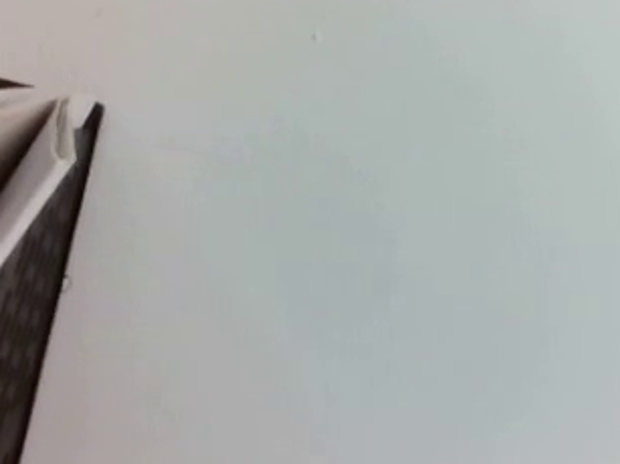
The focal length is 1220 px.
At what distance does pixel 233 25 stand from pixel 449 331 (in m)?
0.18

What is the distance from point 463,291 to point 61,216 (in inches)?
7.72

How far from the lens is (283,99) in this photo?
0.60 metres

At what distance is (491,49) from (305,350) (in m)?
0.18

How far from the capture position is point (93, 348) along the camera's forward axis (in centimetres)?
61.9

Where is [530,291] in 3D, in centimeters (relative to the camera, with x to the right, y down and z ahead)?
(11.0, 3.0, 60.4)

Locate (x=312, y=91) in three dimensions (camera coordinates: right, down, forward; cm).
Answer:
(0.1, -6.9, 59.9)

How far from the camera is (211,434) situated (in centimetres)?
62.0

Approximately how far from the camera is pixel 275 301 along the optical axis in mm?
611

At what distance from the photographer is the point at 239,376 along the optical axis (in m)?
0.62

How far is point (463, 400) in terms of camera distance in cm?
61.1

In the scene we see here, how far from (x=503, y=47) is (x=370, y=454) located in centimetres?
21.5

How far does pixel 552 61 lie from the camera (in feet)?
1.95

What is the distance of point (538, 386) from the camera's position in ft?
2.00

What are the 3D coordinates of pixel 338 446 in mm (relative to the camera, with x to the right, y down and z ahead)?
(14, 108, 616)

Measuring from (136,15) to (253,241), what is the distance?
0.12 metres

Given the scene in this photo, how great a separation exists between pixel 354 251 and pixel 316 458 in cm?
10.7

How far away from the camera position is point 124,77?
60.3 cm
